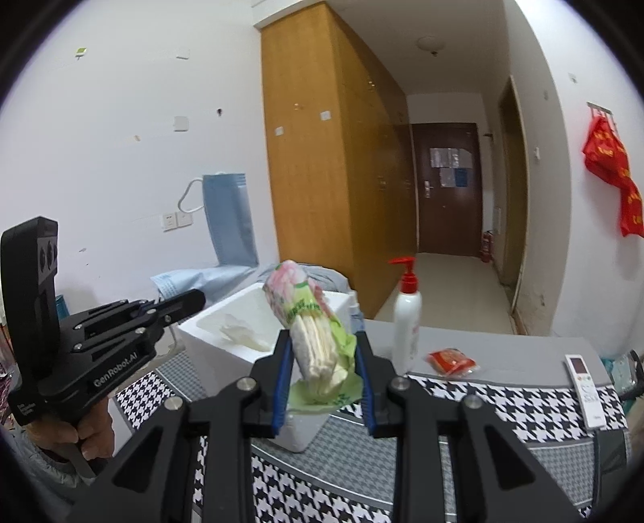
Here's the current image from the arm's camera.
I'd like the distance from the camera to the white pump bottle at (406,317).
about 0.348m
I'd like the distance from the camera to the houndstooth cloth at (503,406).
about 0.259m
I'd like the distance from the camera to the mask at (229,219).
about 0.193m
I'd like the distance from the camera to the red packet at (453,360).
about 0.359m
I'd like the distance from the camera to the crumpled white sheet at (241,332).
about 0.247m
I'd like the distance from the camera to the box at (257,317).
about 0.404m
